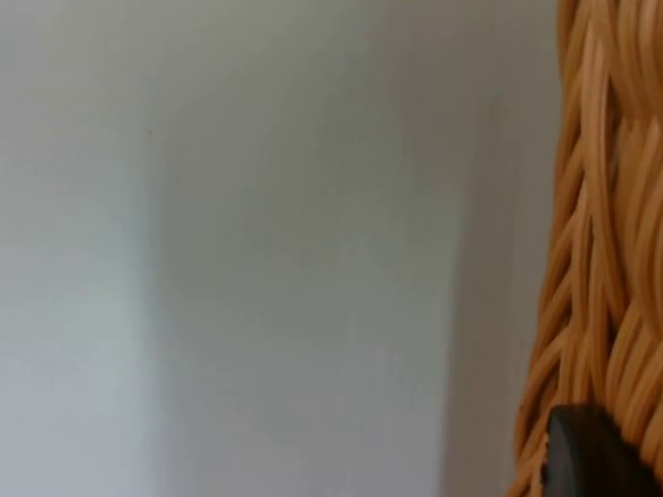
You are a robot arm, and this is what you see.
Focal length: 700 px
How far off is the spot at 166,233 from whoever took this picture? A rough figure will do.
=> Approx. 160mm.
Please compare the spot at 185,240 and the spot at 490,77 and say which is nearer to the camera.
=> The spot at 185,240.
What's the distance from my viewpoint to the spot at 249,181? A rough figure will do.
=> Approx. 166mm.
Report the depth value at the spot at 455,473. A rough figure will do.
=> Approx. 219mm.
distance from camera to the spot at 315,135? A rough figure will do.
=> Approx. 170mm.
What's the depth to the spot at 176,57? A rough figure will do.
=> Approx. 151mm.
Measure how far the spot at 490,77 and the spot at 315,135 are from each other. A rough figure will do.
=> Approx. 54mm.
